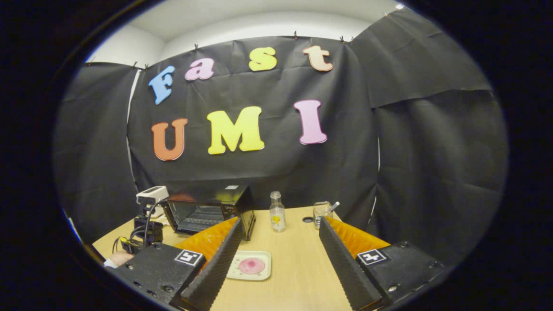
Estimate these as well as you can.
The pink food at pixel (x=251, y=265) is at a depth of 34.4 centimeters.
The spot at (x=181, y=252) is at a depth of 6.1 centimeters.
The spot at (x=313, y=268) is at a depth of 32.0 centimeters.
